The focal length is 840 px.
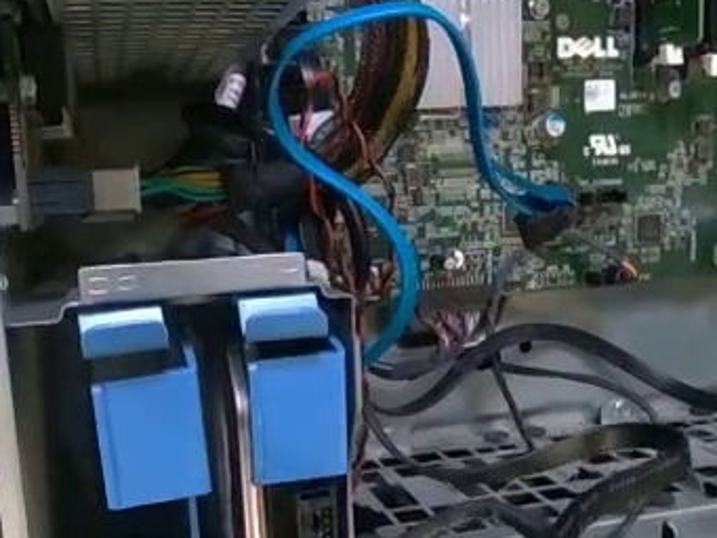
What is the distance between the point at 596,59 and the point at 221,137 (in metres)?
0.160

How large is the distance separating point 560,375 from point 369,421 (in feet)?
0.300

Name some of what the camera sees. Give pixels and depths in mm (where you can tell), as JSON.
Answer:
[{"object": "disk", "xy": [299, 398], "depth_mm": 167}, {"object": "blue cable", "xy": [343, 177]}]

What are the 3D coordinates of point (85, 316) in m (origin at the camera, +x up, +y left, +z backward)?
(-0.009, 0.052, -0.155)

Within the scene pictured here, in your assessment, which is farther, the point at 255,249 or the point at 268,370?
the point at 255,249

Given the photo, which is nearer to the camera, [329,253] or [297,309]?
[297,309]

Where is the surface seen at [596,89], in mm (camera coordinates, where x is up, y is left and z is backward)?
(68, -90, -334)

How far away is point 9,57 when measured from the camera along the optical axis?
16.1 centimetres

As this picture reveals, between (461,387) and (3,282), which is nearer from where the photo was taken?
(3,282)

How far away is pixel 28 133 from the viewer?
17.3 centimetres

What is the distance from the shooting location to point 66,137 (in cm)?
18.5

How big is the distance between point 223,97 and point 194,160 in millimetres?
27

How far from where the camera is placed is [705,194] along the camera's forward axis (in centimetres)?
35.6

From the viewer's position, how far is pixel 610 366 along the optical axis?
1.174 feet

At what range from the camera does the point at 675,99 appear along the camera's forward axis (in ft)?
1.137

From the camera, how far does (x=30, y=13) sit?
16.4 cm

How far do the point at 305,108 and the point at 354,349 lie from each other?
103 millimetres

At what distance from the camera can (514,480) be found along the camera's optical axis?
29.3cm
